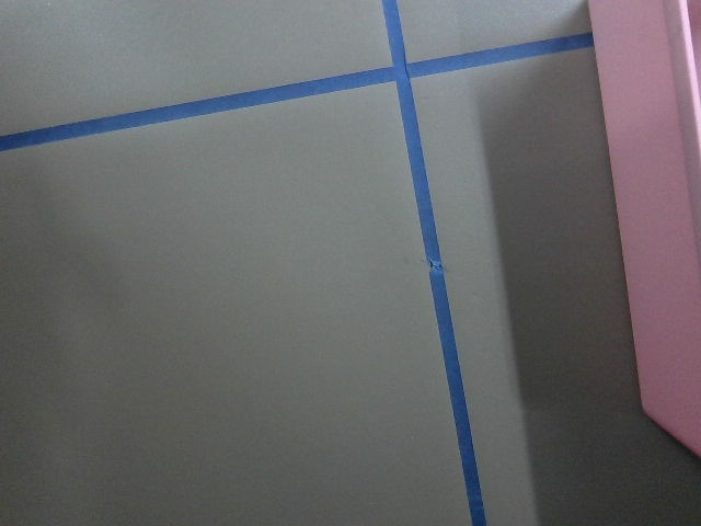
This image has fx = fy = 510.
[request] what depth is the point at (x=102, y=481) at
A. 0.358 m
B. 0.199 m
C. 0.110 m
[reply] A.
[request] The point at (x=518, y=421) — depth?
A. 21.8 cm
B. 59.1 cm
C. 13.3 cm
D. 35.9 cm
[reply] D.
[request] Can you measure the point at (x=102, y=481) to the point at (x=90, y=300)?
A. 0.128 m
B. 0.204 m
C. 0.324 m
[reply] A.
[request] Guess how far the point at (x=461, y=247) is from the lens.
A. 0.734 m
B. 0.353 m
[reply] B.
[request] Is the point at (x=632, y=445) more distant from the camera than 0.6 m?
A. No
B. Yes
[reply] A.
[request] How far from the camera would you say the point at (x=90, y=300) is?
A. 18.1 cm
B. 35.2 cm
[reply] B.
